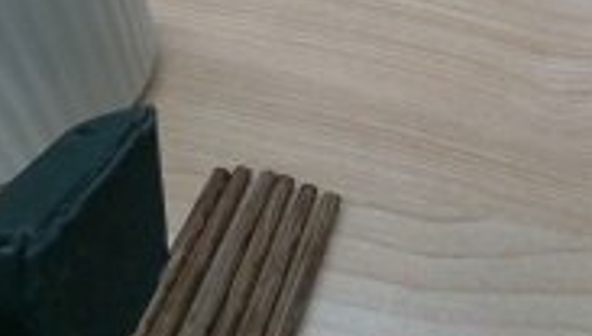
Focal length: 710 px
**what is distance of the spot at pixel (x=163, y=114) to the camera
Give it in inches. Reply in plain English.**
The camera is separated from the spot at pixel (x=163, y=114) by 7.9 in.

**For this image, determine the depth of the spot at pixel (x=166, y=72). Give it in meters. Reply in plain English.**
The z-distance from the camera to the spot at pixel (x=166, y=72) is 0.209 m.

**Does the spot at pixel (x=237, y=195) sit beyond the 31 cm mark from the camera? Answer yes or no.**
no

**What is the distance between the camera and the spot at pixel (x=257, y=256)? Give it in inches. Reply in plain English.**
The camera is separated from the spot at pixel (x=257, y=256) by 6.6 in.

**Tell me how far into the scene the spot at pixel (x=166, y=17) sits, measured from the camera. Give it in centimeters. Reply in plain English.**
The camera is separated from the spot at pixel (x=166, y=17) by 22.4 cm.

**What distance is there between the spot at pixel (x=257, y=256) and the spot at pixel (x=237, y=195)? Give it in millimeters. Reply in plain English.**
The spot at pixel (x=237, y=195) lies at a distance from the spot at pixel (x=257, y=256) of about 19 mm.

